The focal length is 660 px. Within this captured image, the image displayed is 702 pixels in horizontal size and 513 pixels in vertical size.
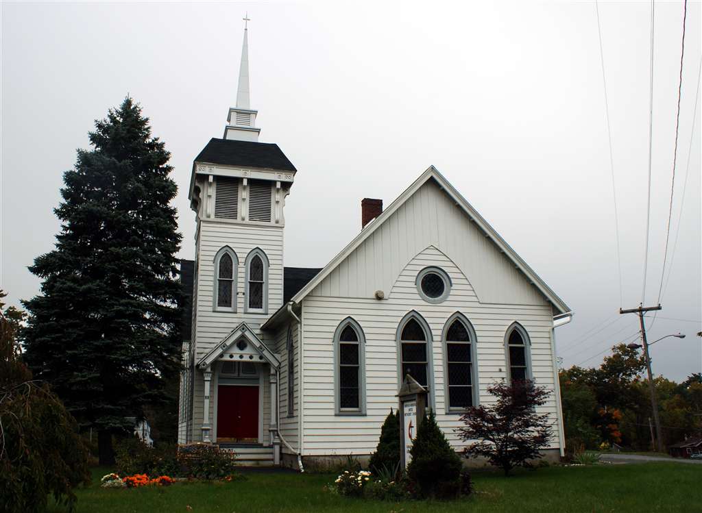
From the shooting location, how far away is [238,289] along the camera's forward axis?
22.8 meters

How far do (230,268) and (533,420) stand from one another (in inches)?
453

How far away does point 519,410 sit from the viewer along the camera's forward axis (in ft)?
54.2

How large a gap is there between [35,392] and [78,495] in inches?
165

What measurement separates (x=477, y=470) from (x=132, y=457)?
9354 millimetres

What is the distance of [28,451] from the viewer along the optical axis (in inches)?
316

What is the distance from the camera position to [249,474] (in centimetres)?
1683

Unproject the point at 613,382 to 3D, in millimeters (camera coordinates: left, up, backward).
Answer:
(-24933, -11963, -62156)

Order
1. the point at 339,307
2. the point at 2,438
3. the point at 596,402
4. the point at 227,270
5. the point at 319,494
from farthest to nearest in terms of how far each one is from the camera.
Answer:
the point at 596,402, the point at 227,270, the point at 339,307, the point at 319,494, the point at 2,438

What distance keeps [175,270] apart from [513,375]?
453 inches

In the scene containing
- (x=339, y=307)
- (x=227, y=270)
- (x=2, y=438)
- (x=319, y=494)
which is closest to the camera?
(x=2, y=438)

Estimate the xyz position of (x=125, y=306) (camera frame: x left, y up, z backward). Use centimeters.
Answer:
(688, -153, -2002)

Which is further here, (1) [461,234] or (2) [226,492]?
(1) [461,234]

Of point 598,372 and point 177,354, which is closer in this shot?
point 177,354

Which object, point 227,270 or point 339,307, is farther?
point 227,270

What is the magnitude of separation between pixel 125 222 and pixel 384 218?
8.23 meters

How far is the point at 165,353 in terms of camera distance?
21.0 m

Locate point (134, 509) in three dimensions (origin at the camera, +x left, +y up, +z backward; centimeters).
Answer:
(341, -400, -1034)

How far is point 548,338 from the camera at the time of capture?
20922mm

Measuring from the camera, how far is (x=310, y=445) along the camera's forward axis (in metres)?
18.0

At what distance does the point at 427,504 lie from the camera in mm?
11203

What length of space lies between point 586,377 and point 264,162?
49.2 m

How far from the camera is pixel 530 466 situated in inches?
668
